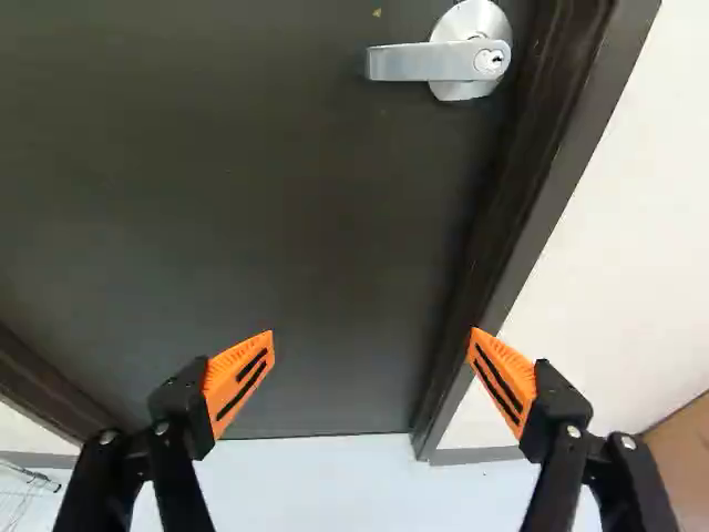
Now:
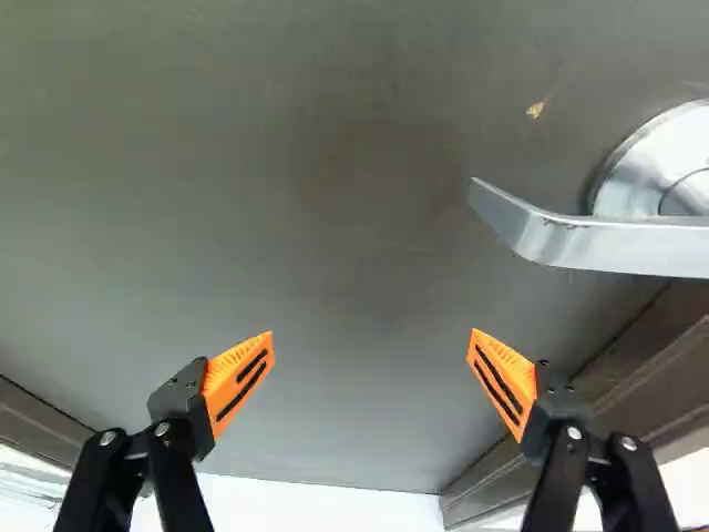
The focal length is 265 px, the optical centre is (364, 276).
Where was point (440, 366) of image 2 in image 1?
[371, 241]
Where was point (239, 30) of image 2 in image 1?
out of view
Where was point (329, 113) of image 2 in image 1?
[264, 22]
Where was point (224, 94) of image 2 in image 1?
[201, 13]
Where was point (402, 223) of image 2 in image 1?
[318, 101]
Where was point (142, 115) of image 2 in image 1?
[150, 29]
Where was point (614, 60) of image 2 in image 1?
out of view
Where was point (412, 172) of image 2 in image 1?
[318, 60]
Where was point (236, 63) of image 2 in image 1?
out of view
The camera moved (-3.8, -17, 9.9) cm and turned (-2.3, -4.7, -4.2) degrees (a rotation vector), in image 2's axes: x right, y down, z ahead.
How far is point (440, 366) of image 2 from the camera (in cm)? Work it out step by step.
In image 1: (371, 241)
Lens distortion: small
With the camera's turn undone = (371, 241) rotated by (2.3, 4.7, 4.2) degrees = (396, 231)
Shift in y = 231 − 366 = -135 px
Pixels from centre = 231 − 276 = -45 px
Depth = (focal length × move down − pixels from centre × move ahead) / shift = (265 × (-17) − (-45) × 9.9) / (-135) = (-4505 − (-445.5)) / (-135) = -4059.5 / (-135) = 30.1 cm
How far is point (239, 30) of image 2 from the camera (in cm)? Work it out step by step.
In image 1: out of view, so can't triangulate
Estimated depth ≈ 12.6 cm
